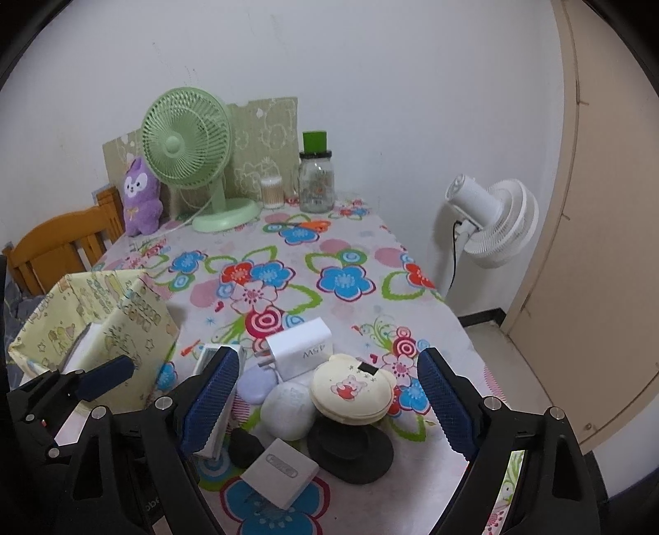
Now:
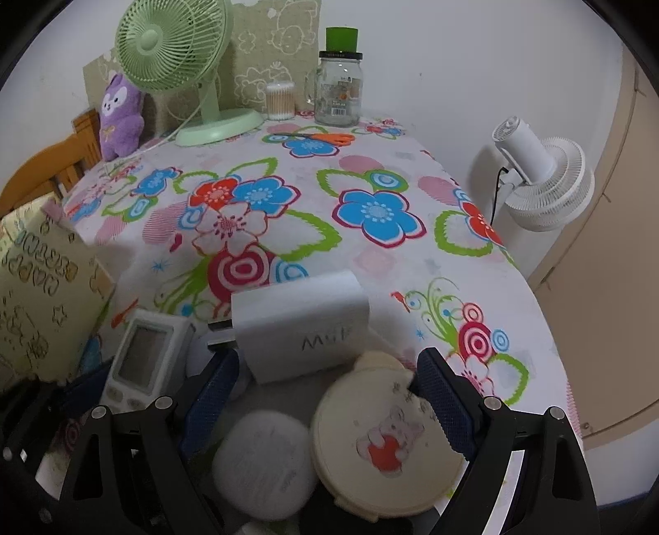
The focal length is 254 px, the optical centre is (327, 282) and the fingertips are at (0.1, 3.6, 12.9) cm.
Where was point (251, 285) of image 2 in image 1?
[272, 328]
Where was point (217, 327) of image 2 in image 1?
[261, 355]
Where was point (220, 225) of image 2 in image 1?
[247, 295]
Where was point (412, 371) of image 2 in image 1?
[361, 361]
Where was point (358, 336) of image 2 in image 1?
[328, 348]
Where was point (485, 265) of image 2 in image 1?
[416, 304]
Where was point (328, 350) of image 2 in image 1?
[315, 356]
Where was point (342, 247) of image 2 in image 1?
[322, 304]
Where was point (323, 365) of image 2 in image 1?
[314, 361]
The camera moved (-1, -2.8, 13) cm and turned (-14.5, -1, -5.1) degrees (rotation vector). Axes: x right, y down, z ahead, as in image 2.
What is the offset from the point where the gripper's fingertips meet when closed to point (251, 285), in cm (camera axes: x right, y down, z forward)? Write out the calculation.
Match in image 1: (272, 328)
Lens distortion: too large to triangulate
Estimated depth ≈ 16.1 cm
Right of the camera ≈ -5.0 cm
Down from the camera ≈ 0.2 cm
Offset = (right, down, depth) - fingertips = (-5.0, 0.2, 16.1) - (0.1, 3.6, 12.9) = (-5.1, -3.4, 3.2) cm
If I closed now, would that point be between the fingertips? no
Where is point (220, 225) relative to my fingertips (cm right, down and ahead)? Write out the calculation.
Match in image 1: (247, 295)
Lens distortion: too large to triangulate
Estimated depth ≈ 20.0 cm
Right of the camera ≈ -9.1 cm
Down from the camera ≈ -4.9 cm
Offset = (right, down, depth) - fingertips = (-9.1, -4.9, 20.0) - (0.1, 3.6, 12.9) = (-9.2, -8.5, 7.1) cm
If I closed now, would that point be between the fingertips? no
